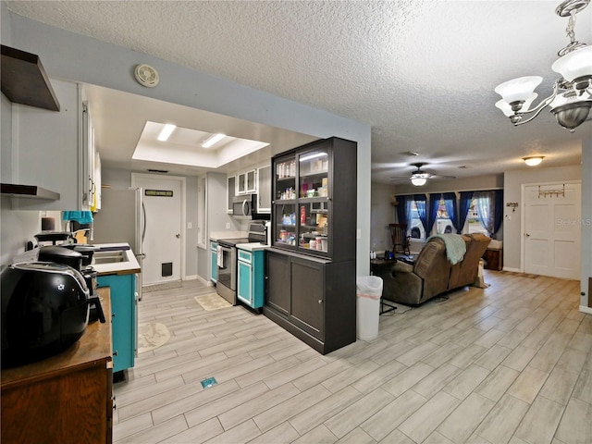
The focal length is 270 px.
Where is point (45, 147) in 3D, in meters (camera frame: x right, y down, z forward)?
(-1.34, -0.40, 1.43)

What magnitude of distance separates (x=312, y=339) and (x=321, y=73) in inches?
99.4

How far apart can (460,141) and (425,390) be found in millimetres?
3386

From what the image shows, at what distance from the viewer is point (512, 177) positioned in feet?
21.7

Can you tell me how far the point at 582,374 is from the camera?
2.42 meters

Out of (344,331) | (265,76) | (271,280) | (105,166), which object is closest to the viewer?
(265,76)

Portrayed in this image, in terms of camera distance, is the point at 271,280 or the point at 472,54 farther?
the point at 271,280

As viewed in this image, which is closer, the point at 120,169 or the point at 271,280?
the point at 271,280

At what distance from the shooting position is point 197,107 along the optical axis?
204 centimetres

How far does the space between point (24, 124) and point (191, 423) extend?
80.4 inches

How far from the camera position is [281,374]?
7.84 ft

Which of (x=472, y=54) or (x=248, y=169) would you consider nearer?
(x=472, y=54)

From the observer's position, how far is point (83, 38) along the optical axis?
1.64 m

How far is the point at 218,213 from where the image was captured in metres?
5.22

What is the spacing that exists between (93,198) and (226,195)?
2963 mm

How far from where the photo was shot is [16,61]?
3.26ft

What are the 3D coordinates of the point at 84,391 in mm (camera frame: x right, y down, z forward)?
(-819, 658, 1041)

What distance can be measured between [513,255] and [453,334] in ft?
16.2

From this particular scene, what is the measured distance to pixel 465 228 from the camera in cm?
779

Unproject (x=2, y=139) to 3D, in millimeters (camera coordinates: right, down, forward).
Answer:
(-1341, -378, 1227)

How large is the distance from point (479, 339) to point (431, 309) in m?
0.98

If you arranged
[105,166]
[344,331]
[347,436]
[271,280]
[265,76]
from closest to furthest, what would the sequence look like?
[347,436], [265,76], [344,331], [271,280], [105,166]

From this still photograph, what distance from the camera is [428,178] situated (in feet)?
19.0
